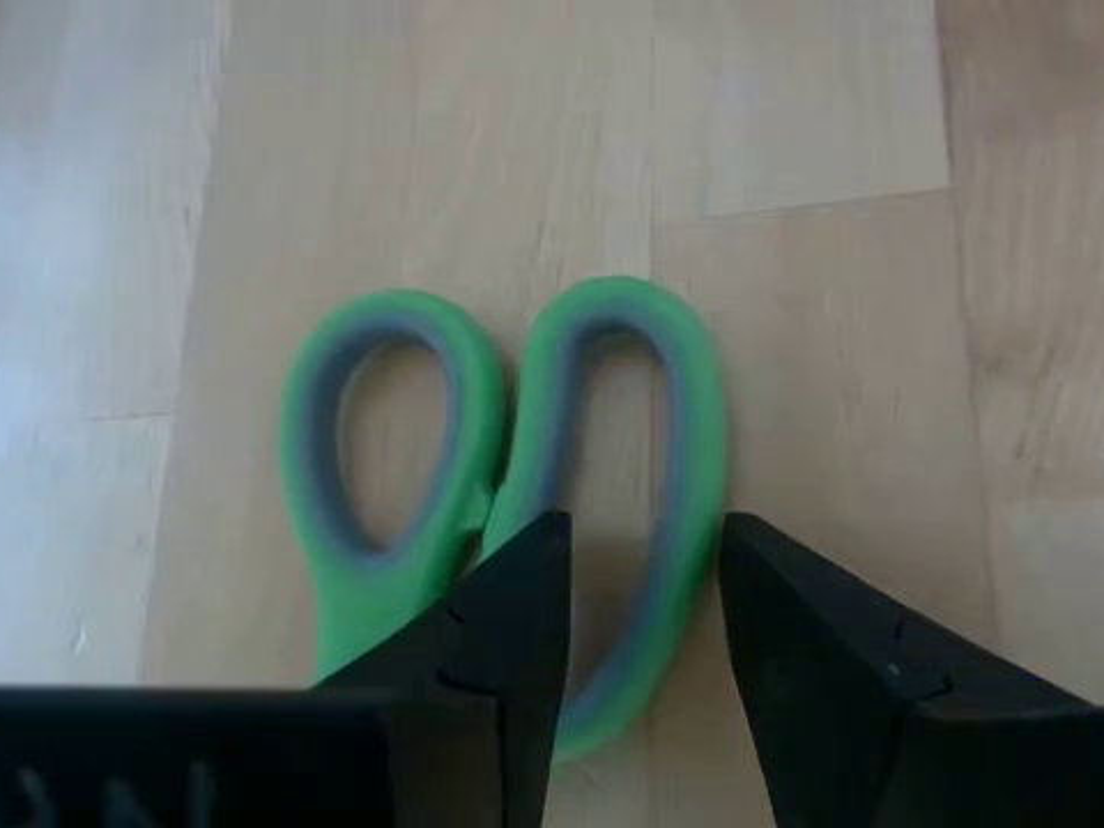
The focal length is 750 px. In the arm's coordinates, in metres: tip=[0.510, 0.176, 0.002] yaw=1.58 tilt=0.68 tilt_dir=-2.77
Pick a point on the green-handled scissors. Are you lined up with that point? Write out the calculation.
Green-handled scissors: at (484, 449)
Spot straight below the gripper: (650, 551)
Error right in the picture ≈ -0.022 m
Error up in the picture ≈ 0.014 m
Picture right, in the arm's axes = (cos(yaw), sin(yaw)) = (cos(1.58), sin(1.58)) = (-0.009, 1.000)
Picture up, in the arm's axes = (-sin(yaw), cos(yaw)) = (-1.000, -0.009)
Move = error right * picture right + error up * picture up = -0.022 * (-0.009, 1.000) + 0.014 * (-1.000, -0.009) = (-0.014, -0.022) m
Target = tip + move = (0.510, 0.176) + (-0.014, -0.022) = (0.496, 0.154) m
Length of the move = sqrt((-0.014)^2 + (-0.022)^2) = 0.026 m
Lined up (within 0.02 m)? 0.026 >= 0.02, so no
